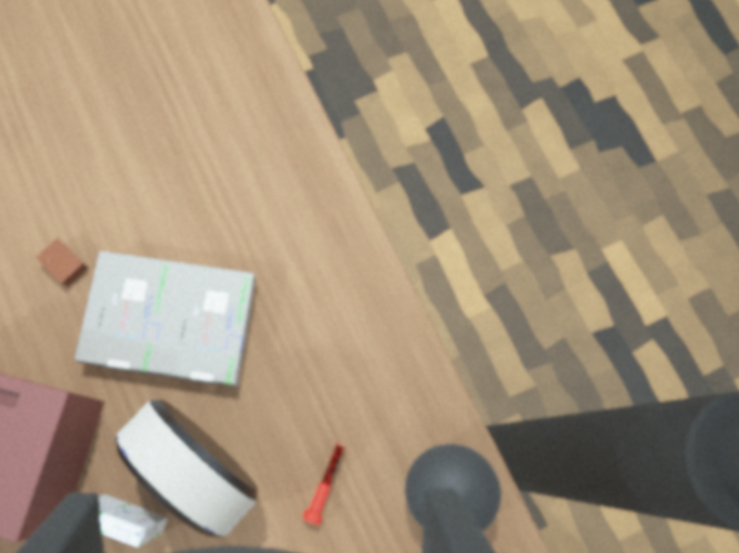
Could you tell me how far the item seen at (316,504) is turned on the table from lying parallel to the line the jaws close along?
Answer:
67 deg
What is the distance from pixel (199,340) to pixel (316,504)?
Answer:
128 mm
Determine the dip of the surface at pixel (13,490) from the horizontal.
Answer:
0 deg
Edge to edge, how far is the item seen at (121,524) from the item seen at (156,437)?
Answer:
20 mm
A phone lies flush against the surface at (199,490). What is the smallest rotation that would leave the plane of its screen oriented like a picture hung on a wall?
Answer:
66 deg
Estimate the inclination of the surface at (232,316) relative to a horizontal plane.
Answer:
0 deg
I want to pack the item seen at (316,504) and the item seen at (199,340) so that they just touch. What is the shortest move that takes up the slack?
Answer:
74 mm
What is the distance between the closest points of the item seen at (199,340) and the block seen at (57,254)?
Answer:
12 mm
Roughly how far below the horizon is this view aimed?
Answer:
72 deg
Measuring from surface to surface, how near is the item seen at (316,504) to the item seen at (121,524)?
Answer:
86 mm
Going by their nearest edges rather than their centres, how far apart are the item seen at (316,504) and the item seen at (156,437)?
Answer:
36 mm
